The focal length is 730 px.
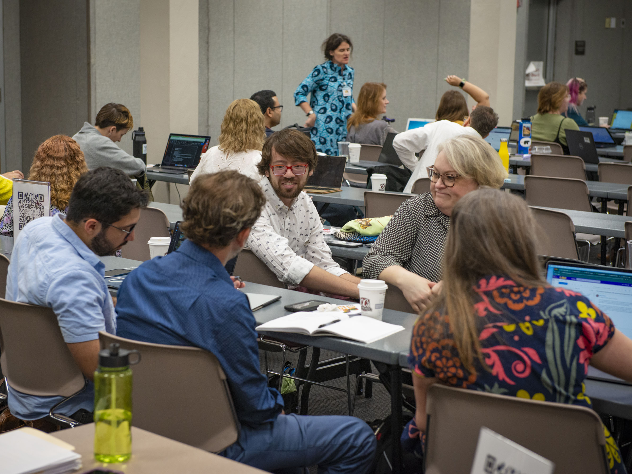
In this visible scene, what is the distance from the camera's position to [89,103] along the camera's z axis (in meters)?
7.28

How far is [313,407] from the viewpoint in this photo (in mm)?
3448

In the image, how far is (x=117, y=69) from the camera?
7.40 metres

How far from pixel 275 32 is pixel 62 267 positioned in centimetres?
797

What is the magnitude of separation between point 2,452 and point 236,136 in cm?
344

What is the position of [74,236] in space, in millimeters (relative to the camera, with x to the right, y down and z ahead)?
(-716, -1, 2135)

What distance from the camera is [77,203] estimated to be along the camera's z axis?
2.15m

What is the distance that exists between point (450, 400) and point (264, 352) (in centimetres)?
266

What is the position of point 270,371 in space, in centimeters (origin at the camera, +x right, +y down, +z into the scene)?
(-21, 60, 325)

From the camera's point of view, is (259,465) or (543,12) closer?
(259,465)

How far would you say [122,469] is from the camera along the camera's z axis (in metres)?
1.26

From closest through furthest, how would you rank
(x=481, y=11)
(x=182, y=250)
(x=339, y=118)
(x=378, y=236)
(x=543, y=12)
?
(x=182, y=250)
(x=378, y=236)
(x=339, y=118)
(x=481, y=11)
(x=543, y=12)

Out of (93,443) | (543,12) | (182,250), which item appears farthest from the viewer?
(543,12)

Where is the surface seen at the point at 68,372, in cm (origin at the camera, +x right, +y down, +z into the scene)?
(-73, 40, 214)

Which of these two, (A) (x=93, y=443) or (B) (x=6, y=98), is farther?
(B) (x=6, y=98)

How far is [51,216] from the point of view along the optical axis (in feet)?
8.30

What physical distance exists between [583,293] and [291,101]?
8122 mm

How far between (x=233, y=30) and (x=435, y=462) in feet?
27.6

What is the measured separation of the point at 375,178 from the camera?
501cm

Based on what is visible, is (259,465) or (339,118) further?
(339,118)

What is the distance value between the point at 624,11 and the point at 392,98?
6805mm

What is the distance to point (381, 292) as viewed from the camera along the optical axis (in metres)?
2.27

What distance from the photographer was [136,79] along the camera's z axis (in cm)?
759
